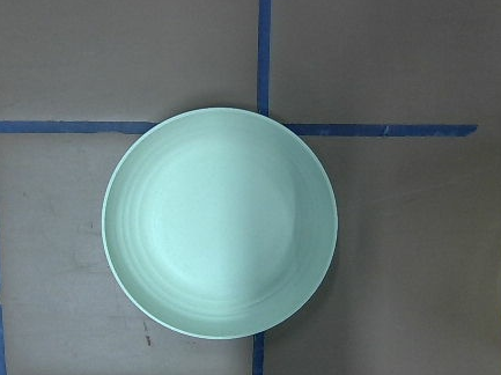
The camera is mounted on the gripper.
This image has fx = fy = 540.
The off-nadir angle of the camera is 8 deg.
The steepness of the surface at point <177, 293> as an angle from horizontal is 18 deg.
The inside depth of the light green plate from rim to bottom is 1.0 inches.
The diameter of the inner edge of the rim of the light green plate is 7.5 inches.
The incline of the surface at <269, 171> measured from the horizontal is 10 deg.
